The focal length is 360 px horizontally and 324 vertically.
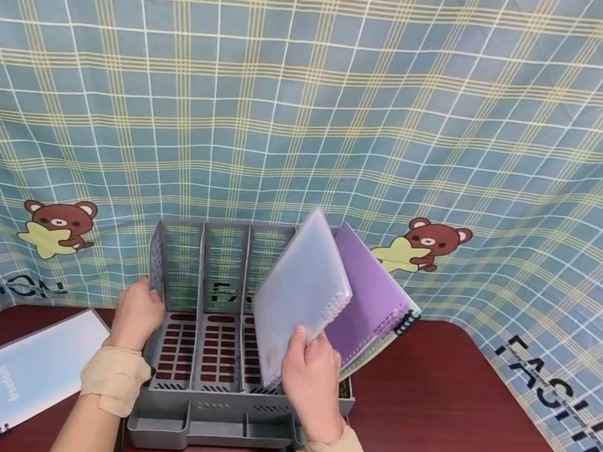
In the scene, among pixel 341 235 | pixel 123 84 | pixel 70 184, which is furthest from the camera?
pixel 341 235

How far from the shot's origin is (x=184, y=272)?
68.7 cm

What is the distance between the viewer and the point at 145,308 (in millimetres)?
469

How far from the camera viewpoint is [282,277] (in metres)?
0.569

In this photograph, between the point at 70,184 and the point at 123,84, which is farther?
the point at 70,184

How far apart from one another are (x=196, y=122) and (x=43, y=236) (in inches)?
13.42

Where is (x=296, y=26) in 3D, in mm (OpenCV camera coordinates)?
(-8, -243, 410)

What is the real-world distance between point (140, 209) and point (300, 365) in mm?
373

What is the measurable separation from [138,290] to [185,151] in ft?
0.783

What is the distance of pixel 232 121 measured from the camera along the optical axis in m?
0.480

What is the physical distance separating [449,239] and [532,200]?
0.419 feet

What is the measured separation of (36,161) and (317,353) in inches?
18.53

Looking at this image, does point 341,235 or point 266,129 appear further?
point 341,235

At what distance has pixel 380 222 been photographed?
653mm

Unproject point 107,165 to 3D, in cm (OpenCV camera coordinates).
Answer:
(-27.6, -9.7, 47.6)

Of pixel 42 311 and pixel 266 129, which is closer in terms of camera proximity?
pixel 266 129

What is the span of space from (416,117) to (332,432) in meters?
0.452

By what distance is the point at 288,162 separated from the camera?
541 millimetres

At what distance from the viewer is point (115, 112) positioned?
0.423m

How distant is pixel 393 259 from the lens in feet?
2.308

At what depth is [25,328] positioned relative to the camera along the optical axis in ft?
2.308

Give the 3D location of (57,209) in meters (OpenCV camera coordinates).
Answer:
(-0.378, -0.030, 0.503)

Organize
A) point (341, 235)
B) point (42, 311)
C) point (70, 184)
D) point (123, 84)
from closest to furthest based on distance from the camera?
1. point (123, 84)
2. point (70, 184)
3. point (341, 235)
4. point (42, 311)
